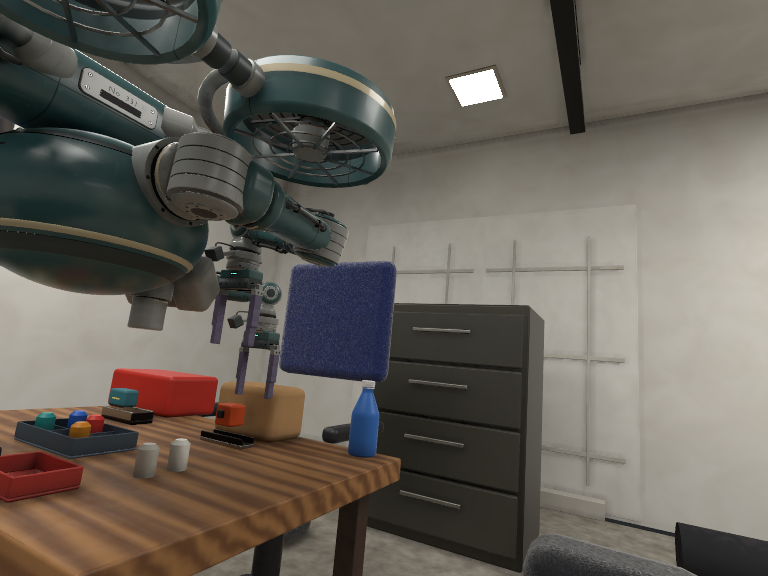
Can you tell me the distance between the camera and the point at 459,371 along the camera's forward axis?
2.407 m

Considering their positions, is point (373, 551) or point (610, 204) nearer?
point (373, 551)

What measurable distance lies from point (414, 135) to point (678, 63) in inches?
84.45

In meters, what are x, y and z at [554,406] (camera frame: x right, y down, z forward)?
(1.367, 0.950, 3.384)

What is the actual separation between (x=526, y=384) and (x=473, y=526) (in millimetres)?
792

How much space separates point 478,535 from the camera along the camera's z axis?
219.2cm

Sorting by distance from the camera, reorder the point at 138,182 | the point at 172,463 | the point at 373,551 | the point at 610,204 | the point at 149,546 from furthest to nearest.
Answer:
1. the point at 610,204
2. the point at 373,551
3. the point at 172,463
4. the point at 138,182
5. the point at 149,546

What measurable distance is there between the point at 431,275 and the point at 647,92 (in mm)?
2264

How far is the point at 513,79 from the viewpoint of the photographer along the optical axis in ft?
10.690

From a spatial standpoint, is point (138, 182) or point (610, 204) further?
point (610, 204)

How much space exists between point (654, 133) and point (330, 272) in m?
3.134

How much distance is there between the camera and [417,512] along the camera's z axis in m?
2.360

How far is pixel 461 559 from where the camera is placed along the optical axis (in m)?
2.192

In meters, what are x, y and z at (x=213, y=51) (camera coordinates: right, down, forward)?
(-0.179, -0.248, 0.443)

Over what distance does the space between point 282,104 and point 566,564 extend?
79.44 inches

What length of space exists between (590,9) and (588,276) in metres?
1.869

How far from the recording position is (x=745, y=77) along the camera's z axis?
302.0cm

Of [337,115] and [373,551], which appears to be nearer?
[337,115]

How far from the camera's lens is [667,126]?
3413 millimetres

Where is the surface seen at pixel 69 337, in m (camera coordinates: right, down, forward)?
(-2.332, 0.367, 3.130)

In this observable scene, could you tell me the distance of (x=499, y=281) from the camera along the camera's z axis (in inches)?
149.12

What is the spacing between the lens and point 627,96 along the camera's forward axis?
333.2cm

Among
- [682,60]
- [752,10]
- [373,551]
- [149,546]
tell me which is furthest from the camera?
[682,60]
